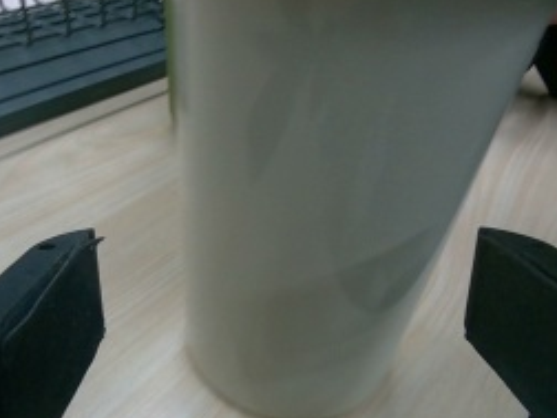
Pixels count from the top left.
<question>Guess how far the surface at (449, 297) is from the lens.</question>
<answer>The surface at (449, 297) sits about 213 mm away.</answer>
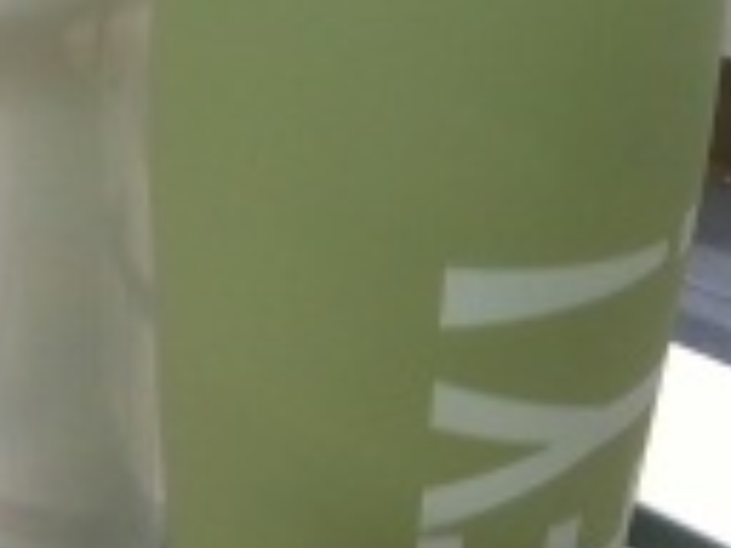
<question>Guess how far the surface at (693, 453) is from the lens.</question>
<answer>The surface at (693, 453) sits about 409 mm away.</answer>
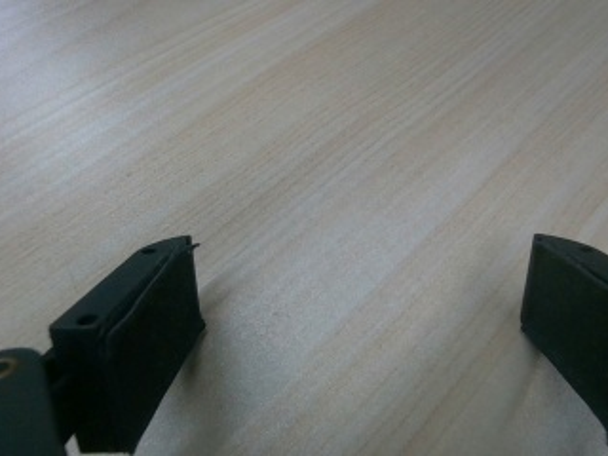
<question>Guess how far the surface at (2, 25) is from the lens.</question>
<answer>The surface at (2, 25) sits about 165 mm away.</answer>
